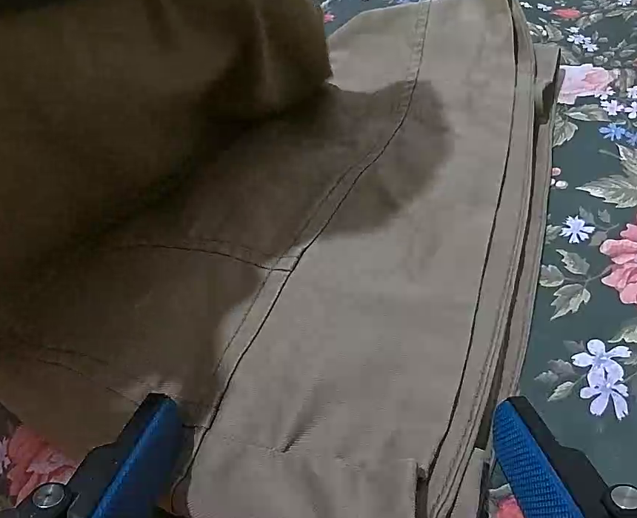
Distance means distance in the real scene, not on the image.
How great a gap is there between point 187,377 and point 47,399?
0.049m

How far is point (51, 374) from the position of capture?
12.5 centimetres

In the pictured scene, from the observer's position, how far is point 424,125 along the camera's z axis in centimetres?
20.2

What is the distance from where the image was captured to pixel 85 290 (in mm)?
146

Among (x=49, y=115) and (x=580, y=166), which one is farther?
(x=580, y=166)

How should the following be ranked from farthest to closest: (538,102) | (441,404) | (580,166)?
(538,102) > (580,166) > (441,404)

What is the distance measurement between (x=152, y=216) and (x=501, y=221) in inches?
5.20

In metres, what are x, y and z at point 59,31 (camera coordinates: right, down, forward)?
(-0.065, -0.058, 0.092)

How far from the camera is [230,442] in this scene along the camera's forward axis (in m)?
0.109

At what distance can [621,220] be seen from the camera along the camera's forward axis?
161mm

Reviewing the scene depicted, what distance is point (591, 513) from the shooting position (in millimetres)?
60

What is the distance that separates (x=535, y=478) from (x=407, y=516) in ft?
0.097

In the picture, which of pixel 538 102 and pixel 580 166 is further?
pixel 538 102

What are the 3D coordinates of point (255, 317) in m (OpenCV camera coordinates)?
(-0.019, 0.017, 0.135)

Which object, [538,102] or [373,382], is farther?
[538,102]

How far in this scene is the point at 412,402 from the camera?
0.114 meters

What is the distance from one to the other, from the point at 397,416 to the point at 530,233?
3.89 inches

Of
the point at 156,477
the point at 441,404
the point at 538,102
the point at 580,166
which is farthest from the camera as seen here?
the point at 538,102

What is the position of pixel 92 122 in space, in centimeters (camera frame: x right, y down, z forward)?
(-6.5, -4.0, 11.6)

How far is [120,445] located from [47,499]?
0.073 ft

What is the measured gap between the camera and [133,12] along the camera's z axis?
10.7 centimetres

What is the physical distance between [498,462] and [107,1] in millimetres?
158

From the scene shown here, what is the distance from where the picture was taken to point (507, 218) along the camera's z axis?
0.163 metres
